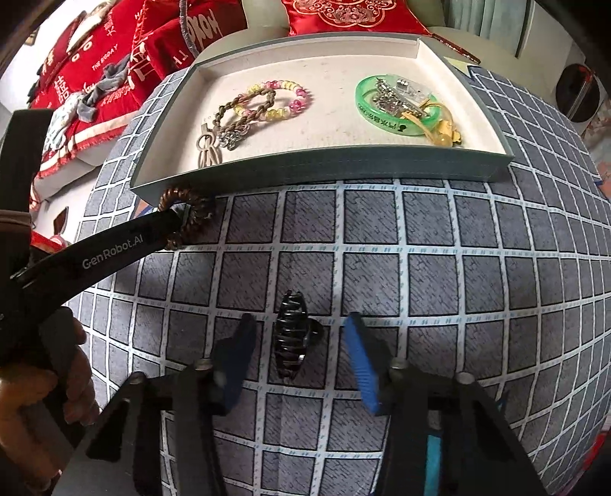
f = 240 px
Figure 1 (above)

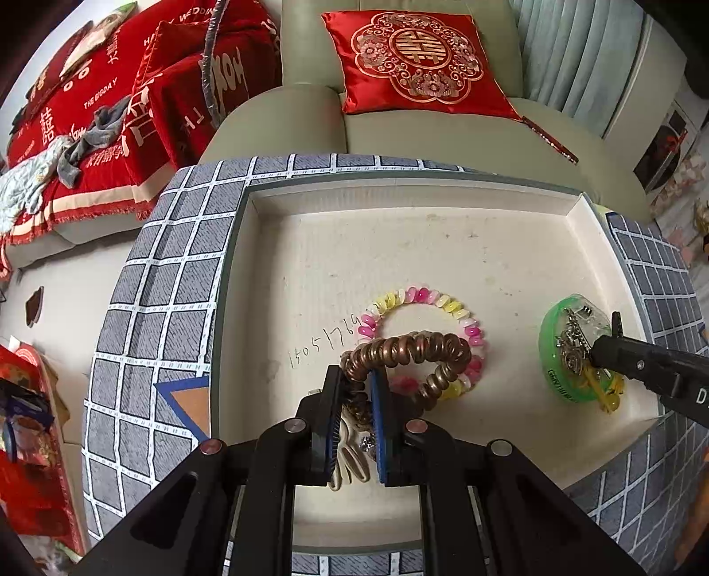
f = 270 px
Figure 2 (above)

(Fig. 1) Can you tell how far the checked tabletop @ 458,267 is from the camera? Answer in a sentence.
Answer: The range from the camera to the checked tabletop @ 458,267 is 12.2 cm.
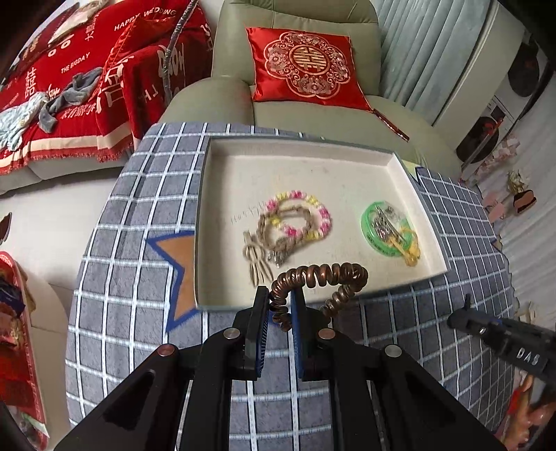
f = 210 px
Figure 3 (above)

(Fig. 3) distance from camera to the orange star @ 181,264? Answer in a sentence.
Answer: As far as I can tell, the orange star @ 181,264 is 19.9 cm from the camera.
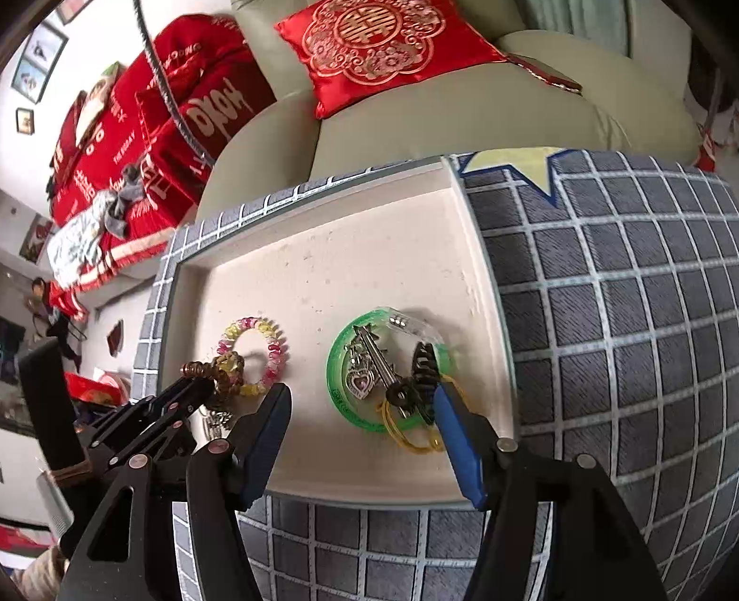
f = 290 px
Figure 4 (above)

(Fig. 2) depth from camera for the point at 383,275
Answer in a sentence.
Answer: Along the camera's viewing axis, the point at 383,275 is 17.0 cm out.
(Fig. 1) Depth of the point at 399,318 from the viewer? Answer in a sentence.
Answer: From where the picture was taken, the point at 399,318 is about 12.2 cm away.
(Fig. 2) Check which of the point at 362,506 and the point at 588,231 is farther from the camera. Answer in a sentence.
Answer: For the point at 362,506 versus the point at 588,231, the deeper object is the point at 588,231.
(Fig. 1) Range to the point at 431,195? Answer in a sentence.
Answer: The distance from the camera to the point at 431,195 comes out to 13.7 cm.
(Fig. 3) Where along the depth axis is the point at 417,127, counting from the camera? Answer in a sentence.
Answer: The camera sees the point at 417,127 at a depth of 59.7 cm.
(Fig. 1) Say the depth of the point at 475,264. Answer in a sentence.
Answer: The camera is separated from the point at 475,264 by 12.0 cm.
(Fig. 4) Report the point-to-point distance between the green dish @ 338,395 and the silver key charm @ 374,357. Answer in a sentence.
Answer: The distance separating the green dish @ 338,395 and the silver key charm @ 374,357 is roughly 3.3 cm.
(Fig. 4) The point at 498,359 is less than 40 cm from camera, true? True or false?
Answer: true
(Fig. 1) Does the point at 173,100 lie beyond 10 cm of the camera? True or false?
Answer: true
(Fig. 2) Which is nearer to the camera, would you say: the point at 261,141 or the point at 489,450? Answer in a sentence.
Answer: Of the point at 261,141 and the point at 489,450, the one in front from the camera's view is the point at 489,450.
